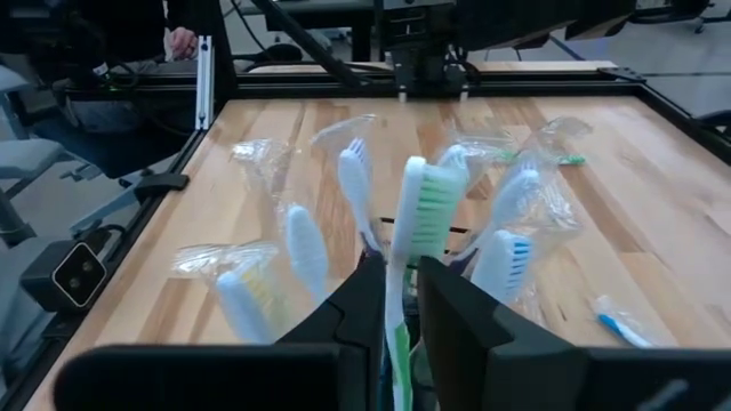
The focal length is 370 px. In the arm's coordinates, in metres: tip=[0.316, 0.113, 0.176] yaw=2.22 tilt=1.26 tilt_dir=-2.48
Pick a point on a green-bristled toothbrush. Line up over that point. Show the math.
Green-bristled toothbrush: at (422, 211)
Where the gripper would land: below the picture
Gap right in the picture ≈ 0.007 m
Gap up in the picture ≈ 0.015 m
Picture right, in the arm's axes = (cos(yaw), sin(yaw)) = (cos(2.22), sin(2.22)) = (-0.605, 0.797)
Picture up, in the arm's axes = (-sin(yaw), cos(yaw)) = (-0.797, -0.605)
Move = gap right · picture right + gap up · picture up = 0.007 · (-0.605, 0.797) + 0.015 · (-0.797, -0.605) = (-0.016, -0.003) m
New position = tip + move = (0.316, 0.113) + (-0.016, -0.003) = (0.300, 0.110) m
Length of the move = √((-0.016)² + (-0.003)²) = 0.016 m
Already lined up (within 0.02 m)? 0.016 < 0.02, so yes
